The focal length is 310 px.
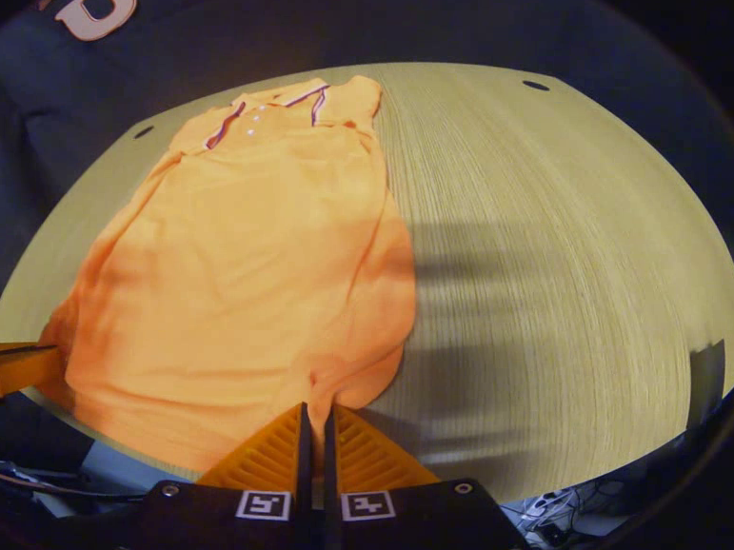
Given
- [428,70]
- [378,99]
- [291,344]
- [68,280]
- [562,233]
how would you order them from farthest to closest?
[428,70], [378,99], [68,280], [562,233], [291,344]

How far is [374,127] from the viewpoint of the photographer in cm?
29.8

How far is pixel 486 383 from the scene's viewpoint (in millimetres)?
141

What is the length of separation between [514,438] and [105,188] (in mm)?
578

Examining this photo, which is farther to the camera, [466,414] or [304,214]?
[304,214]

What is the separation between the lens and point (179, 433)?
0.126 metres

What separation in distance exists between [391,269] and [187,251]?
156mm

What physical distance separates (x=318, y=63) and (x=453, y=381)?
685mm

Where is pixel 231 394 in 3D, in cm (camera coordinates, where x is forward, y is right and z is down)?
(14.3, -7.2, 7.5)

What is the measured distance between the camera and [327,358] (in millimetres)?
151

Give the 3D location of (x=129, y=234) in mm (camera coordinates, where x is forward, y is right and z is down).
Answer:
(221, -220, -47)

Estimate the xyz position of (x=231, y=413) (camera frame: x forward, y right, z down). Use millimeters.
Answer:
(136, -69, 85)

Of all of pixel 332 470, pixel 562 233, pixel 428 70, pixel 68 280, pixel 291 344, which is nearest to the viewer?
pixel 332 470

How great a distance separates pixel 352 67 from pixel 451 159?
0.456 metres

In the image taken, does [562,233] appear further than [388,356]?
Yes

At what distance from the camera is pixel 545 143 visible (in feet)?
0.860

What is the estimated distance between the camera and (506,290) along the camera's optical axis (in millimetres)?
171

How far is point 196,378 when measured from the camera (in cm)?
14.8

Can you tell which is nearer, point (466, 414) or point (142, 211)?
point (466, 414)

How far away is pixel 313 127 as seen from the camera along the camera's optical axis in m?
0.302

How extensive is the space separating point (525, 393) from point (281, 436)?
4.83 inches

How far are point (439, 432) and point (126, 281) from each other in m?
0.255

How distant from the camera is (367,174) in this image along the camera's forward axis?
239mm
